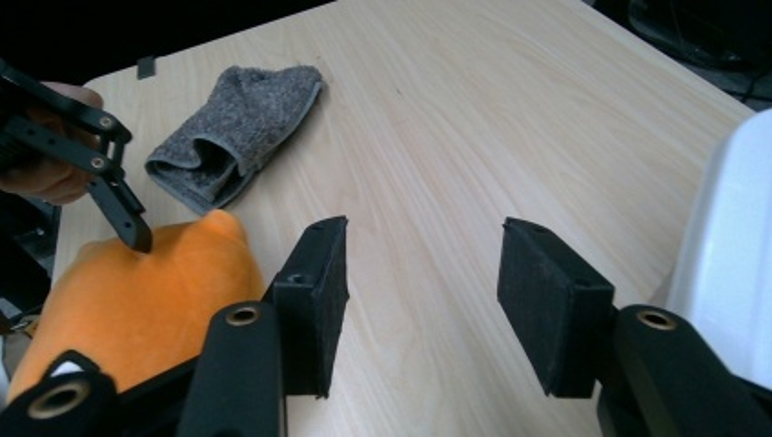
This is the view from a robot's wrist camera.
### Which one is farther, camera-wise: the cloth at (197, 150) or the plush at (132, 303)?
My answer is the cloth.

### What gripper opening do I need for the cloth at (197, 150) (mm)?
75 mm wide.

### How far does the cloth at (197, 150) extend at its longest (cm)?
Probably 17 cm.

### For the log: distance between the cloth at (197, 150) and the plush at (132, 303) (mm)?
The distance is about 181 mm.

